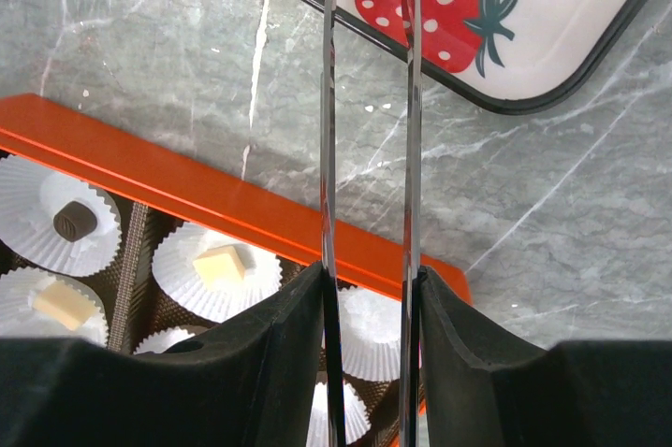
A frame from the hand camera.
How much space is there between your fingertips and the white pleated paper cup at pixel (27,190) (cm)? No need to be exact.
25
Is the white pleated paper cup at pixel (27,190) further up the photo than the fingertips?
yes
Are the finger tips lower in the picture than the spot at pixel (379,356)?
no
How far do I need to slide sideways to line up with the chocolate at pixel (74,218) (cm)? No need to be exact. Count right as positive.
-20
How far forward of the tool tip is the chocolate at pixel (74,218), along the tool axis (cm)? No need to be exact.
9
